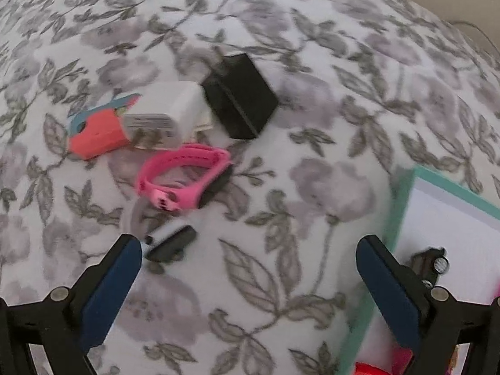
**Compared with panning right, does panning the camera left carry less or more chance of the white charger blocking the middle of the view?**
more

**Would rotating the camera to the right push the white charger further from the centre of view?**
yes

